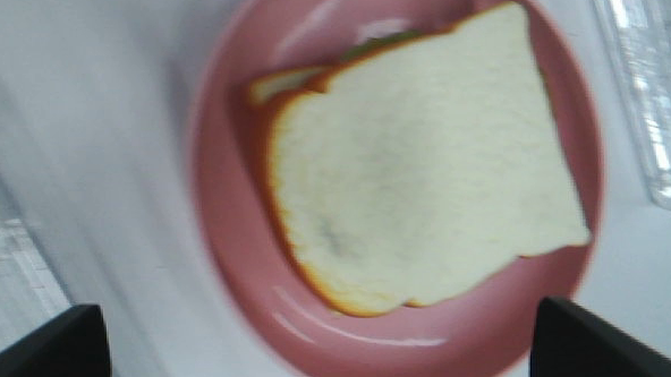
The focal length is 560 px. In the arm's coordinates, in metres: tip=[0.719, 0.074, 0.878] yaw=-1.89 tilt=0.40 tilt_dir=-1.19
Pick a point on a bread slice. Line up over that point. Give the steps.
Bread slice: at (416, 172)
Going straight down, the gripper lands at: (224, 235)
Error right in the image: about 0.070 m
Error up in the image: about 0.030 m
Image right, in the arm's axes = (cos(yaw), sin(yaw)) = (cos(-1.89), sin(-1.89)) = (-0.314, -0.949)
Image up, in the arm's axes = (-sin(yaw), cos(yaw)) = (0.949, -0.314)
Move = error right * image right + error up * image up = 0.070 * (-0.314, -0.949) + 0.030 * (0.949, -0.314) = (0.006, -0.076) m
Target = tip + move = (0.719, 0.074) + (0.006, -0.076) = (0.725, -0.002) m
Distance to move = sqrt(0.006^2 + (-0.076)^2) = 0.076 m
Lined up to begin with (within 0.02 m)? 0.076 >= 0.02, so no
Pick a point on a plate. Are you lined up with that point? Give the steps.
Plate: at (424, 354)
Going straight down, the gripper lands at: (224, 235)
Error right in the image: about 0.104 m
Error up in the image: about -0.068 m
Image right, in the arm's axes = (cos(yaw), sin(yaw)) = (cos(-1.89), sin(-1.89)) = (-0.314, -0.949)
Image up, in the arm's axes = (-sin(yaw), cos(yaw)) = (0.949, -0.314)
Move = error right * image right + error up * image up = 0.104 * (-0.314, -0.949) + (-0.068) * (0.949, -0.314) = (-0.097, -0.077) m
Target = tip + move = (0.719, 0.074) + (-0.097, -0.077) = (0.622, -0.003) m
Distance to move = sqrt((-0.097)^2 + (-0.077)^2) = 0.124 m
Lined up (within 0.02 m)? 0.124 >= 0.02, so no
